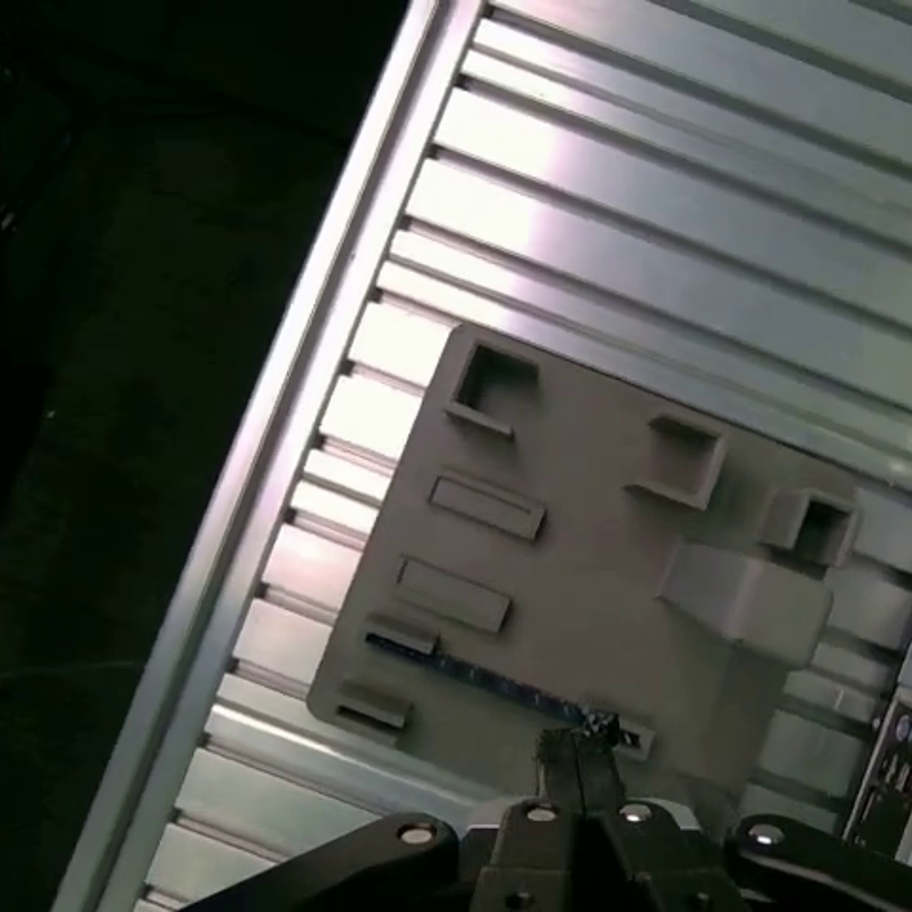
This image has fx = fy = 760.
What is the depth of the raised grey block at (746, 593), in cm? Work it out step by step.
Actual size ≈ 2.7 cm
Edge pixels: (729, 641), (759, 559)
Size in pixels = √((759 − 729)² + (641 − 559)²) = 87 px
Depth = focal length × actual size ÷ size in pixels = 760 × 2.7 ÷ 87 = 23.6 cm
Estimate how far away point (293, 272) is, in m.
1.183
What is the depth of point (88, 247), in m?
1.190
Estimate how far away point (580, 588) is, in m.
0.371
